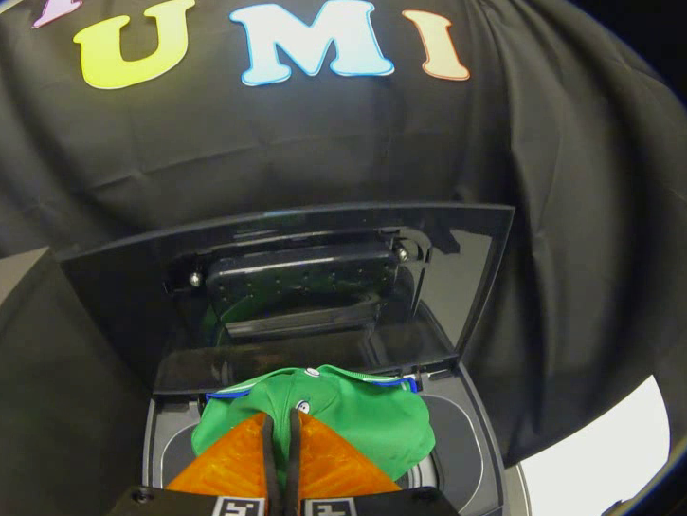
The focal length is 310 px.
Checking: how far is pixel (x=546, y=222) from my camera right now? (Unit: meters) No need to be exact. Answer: 0.70 meters.
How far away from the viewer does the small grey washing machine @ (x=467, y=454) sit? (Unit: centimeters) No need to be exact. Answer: Maybe 24 centimeters.
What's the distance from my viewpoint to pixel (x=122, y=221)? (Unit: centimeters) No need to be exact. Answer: It's about 66 centimeters away.
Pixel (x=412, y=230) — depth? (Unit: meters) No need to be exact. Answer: It's roughly 0.24 meters from the lens.
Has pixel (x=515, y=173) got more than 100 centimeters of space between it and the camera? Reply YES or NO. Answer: NO
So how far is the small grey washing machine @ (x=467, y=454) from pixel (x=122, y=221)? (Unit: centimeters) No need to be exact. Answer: They're about 89 centimeters apart.
